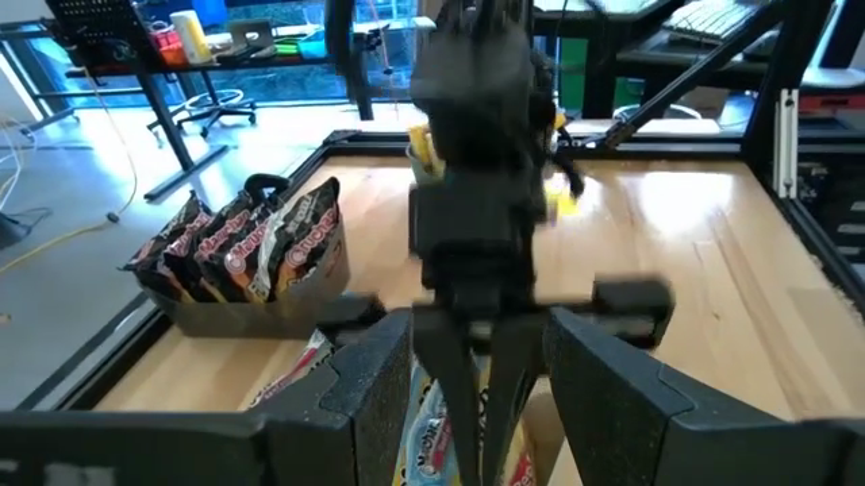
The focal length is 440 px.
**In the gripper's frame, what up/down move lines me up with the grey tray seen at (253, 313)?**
0.166 m down

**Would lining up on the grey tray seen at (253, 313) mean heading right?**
no

